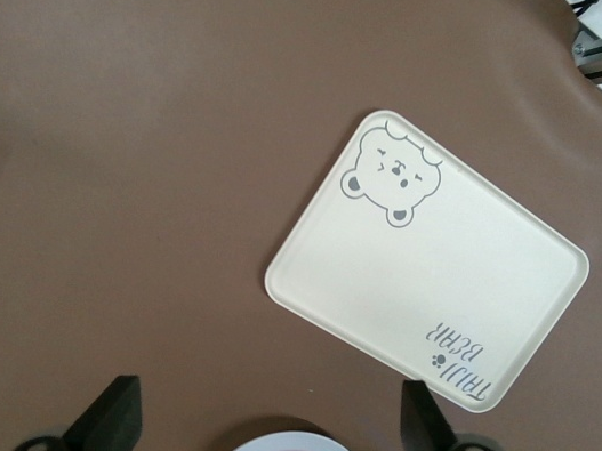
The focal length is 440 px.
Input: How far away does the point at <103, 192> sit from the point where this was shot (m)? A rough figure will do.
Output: about 0.50 m
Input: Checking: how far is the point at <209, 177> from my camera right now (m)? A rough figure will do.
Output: about 0.51 m
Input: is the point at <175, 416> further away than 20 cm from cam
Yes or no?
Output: yes
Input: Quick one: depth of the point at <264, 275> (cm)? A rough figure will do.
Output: about 54 cm
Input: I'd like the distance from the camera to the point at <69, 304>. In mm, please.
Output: about 509 mm
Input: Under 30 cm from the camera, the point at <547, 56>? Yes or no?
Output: no
